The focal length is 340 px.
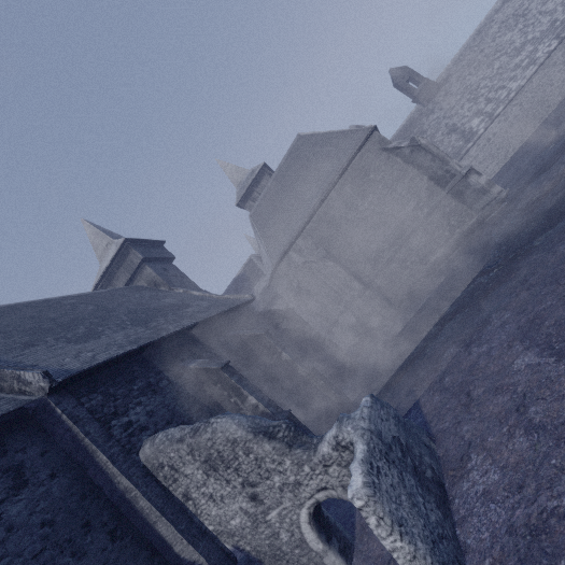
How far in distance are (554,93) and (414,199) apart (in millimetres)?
17109

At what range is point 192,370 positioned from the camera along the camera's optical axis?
10.9 metres

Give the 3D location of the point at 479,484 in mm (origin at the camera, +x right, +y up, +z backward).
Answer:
(3005, -3110, -5362)

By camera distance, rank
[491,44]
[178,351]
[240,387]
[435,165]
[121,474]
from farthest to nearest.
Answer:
[491,44]
[435,165]
[178,351]
[240,387]
[121,474]

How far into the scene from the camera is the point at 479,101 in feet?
96.4

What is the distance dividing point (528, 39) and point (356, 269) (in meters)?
23.8

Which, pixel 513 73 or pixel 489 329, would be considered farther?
pixel 513 73

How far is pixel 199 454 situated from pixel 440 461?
4705 mm

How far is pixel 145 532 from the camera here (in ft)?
22.5

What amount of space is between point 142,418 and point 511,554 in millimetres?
7565

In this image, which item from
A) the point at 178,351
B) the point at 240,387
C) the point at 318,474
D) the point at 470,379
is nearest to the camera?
the point at 318,474

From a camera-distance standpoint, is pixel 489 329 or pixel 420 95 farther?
pixel 420 95

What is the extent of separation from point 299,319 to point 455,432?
1293cm

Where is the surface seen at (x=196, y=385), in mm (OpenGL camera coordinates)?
(-2786, -3328, -10791)

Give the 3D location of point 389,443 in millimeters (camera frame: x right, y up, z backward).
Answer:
(1804, -2763, -5899)

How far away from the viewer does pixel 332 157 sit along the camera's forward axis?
2123 centimetres

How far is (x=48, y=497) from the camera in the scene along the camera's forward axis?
6.24 meters

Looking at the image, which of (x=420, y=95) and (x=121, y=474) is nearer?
(x=121, y=474)

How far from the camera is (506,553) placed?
418 centimetres

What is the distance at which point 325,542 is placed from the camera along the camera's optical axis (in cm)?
649

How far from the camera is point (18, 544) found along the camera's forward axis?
5390 mm

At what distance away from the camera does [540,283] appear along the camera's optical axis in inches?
337

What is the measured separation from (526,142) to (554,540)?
29.7 metres
